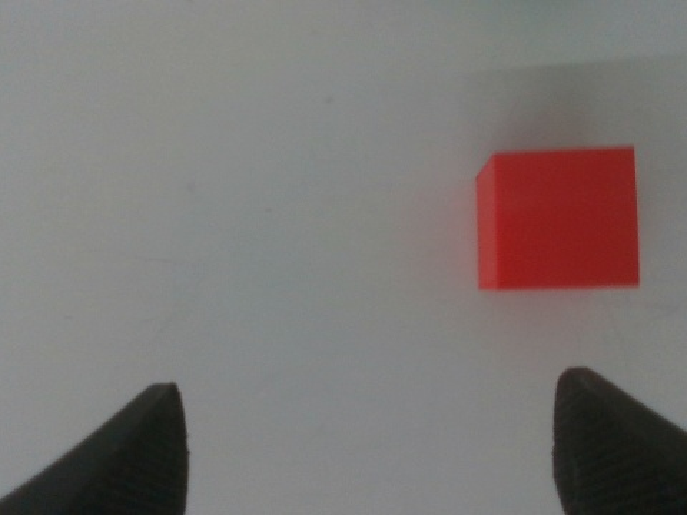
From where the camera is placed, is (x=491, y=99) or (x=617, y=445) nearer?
(x=617, y=445)

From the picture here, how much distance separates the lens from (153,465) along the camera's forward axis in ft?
0.330

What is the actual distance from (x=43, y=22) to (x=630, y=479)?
306mm

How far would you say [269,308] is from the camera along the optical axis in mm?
284

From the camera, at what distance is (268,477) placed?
28.1 cm

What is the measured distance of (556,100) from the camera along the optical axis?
0.913ft

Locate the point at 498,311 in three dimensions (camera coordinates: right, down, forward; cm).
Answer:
(6.7, 2.3, 27.6)

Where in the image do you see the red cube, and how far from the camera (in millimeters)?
(558, 216), 219 millimeters

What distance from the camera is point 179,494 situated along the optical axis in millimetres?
112

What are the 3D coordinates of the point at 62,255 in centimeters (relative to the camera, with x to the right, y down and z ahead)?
(-12.4, -0.1, 29.1)

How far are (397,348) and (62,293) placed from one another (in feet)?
0.490

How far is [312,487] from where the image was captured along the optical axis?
0.279 meters

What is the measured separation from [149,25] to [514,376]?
8.80 inches

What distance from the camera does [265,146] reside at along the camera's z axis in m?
0.287

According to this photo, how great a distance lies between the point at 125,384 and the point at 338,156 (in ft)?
0.448

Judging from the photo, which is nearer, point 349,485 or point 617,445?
point 617,445

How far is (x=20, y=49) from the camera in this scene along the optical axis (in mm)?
299

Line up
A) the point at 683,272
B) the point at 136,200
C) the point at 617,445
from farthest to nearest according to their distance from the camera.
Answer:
1. the point at 136,200
2. the point at 683,272
3. the point at 617,445
